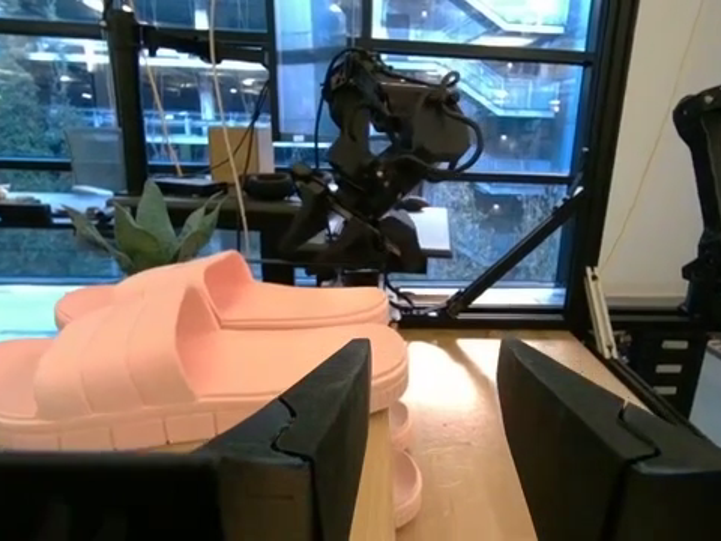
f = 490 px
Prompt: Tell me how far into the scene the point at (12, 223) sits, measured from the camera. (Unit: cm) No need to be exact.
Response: 179 centimetres.

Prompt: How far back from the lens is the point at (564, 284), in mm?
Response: 831 millimetres.

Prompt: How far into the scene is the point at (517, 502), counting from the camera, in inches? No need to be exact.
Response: 16 inches.

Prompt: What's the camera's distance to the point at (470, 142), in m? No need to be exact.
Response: 0.51 metres.

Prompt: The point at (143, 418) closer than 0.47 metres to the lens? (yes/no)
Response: Yes.

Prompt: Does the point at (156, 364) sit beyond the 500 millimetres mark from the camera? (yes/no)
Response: No.

